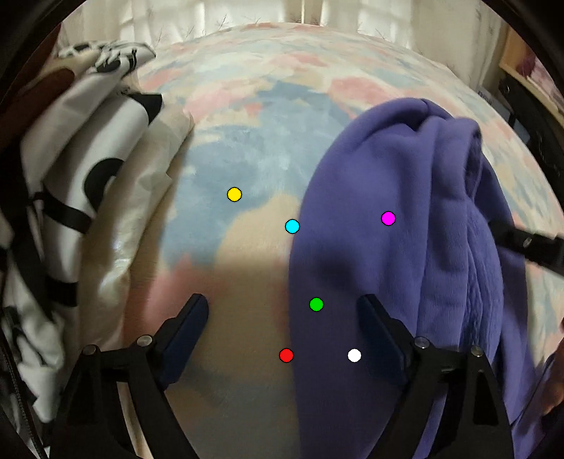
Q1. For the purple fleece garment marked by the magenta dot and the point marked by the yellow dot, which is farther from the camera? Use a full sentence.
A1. Given the purple fleece garment marked by the magenta dot and the point marked by the yellow dot, the farther one from the lens is the point marked by the yellow dot.

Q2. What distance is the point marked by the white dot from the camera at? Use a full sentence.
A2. The point marked by the white dot is at a depth of 9.3cm.

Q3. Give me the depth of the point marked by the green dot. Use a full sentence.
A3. The z-distance from the camera to the point marked by the green dot is 10.6cm.

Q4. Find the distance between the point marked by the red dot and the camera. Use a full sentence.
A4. Judging by eye, the point marked by the red dot is 10.0cm from the camera.

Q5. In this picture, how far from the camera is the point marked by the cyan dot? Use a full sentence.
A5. Seen from the camera, the point marked by the cyan dot lies at a depth of 13.1cm.

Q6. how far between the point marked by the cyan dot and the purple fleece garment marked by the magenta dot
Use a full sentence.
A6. Between the point marked by the cyan dot and the purple fleece garment marked by the magenta dot, the distance is 5.7cm.

